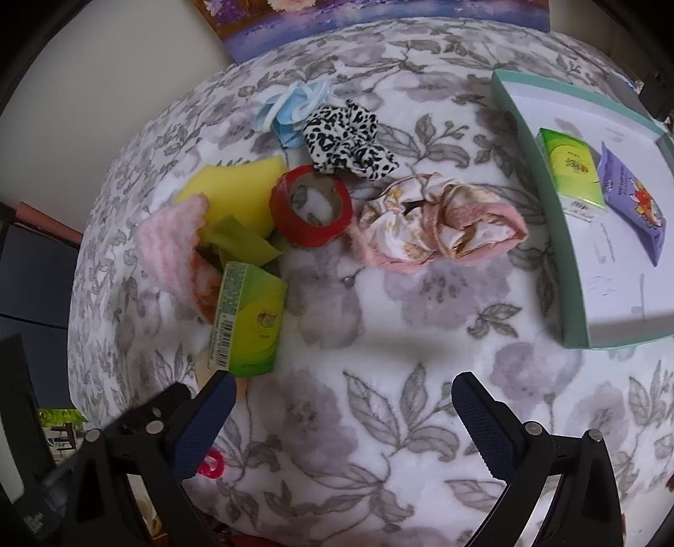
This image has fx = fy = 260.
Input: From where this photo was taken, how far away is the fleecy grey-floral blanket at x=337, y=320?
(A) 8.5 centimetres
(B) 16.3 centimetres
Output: (B) 16.3 centimetres
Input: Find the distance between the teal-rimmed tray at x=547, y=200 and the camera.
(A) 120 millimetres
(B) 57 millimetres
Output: (A) 120 millimetres
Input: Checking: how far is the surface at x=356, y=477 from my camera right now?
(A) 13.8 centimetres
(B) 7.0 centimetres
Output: (A) 13.8 centimetres
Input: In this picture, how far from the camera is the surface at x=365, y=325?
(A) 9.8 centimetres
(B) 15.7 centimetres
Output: (B) 15.7 centimetres
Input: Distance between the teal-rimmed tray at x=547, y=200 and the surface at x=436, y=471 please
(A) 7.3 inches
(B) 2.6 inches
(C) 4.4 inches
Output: (A) 7.3 inches
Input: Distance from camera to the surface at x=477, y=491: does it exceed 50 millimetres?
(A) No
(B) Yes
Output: (B) Yes
